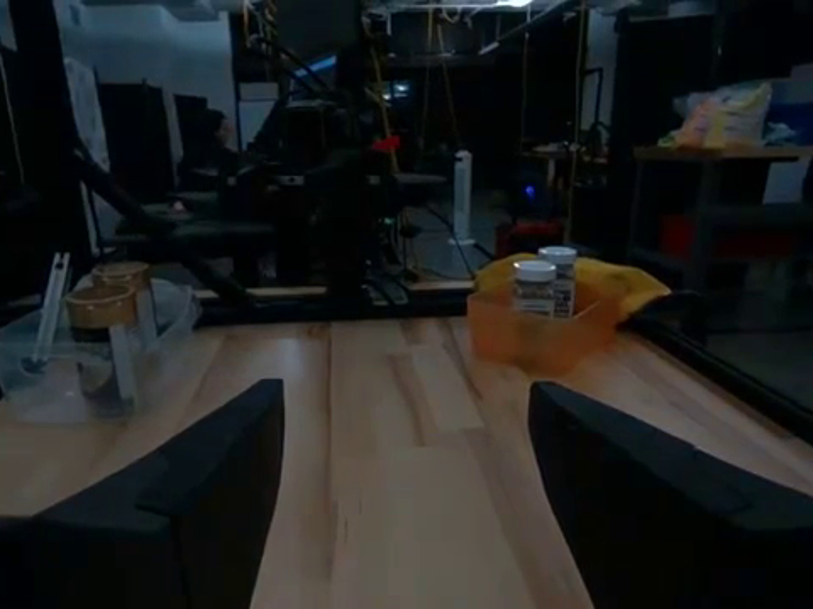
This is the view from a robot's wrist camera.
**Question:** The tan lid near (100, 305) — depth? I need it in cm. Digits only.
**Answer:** 48

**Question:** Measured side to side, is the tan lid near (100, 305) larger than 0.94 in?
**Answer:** Yep

